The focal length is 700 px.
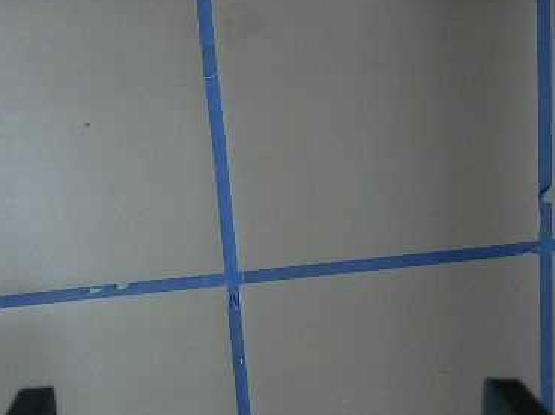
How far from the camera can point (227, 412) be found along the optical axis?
0.572 metres

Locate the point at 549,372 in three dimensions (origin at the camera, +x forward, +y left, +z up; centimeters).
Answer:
(58.4, -21.2, -12.8)

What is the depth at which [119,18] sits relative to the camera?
477mm

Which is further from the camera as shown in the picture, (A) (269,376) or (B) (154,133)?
(A) (269,376)

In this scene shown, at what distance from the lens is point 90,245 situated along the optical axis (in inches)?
20.59

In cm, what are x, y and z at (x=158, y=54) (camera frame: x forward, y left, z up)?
(48.6, 8.4, 10.8)

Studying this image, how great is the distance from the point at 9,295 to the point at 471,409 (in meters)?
0.374

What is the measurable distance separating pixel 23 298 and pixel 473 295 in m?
0.345

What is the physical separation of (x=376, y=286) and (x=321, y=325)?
5.3 centimetres

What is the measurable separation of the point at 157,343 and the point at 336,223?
16.8 centimetres

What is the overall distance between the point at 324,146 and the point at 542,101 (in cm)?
16.0

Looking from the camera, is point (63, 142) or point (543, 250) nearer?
point (63, 142)

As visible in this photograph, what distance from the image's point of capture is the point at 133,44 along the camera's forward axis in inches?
19.00

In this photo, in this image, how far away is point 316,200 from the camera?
52.7 cm

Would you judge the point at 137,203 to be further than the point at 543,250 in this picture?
No

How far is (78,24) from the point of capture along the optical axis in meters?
0.475

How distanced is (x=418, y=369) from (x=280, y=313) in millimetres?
119

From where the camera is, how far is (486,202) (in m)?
0.539

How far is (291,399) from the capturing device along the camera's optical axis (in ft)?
1.881

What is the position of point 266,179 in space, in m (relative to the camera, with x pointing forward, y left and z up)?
(0.520, 0.008, 0.021)

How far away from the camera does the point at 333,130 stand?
513mm
